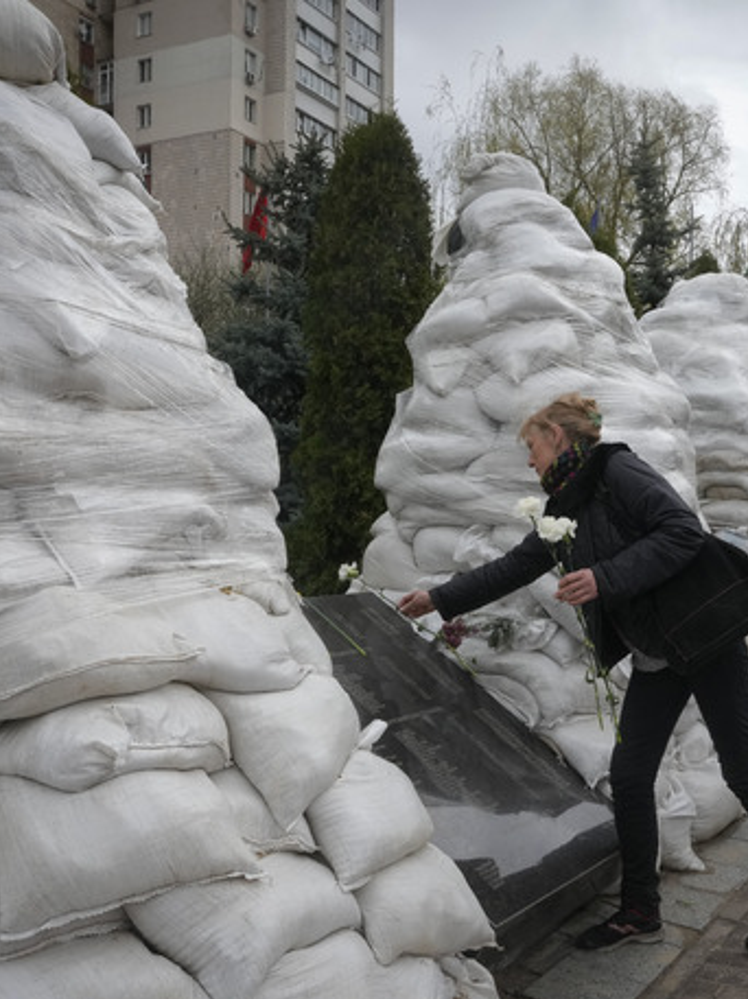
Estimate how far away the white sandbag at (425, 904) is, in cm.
209.0
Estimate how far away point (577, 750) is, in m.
3.465
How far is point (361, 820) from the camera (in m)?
2.092
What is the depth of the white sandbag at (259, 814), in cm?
196.0
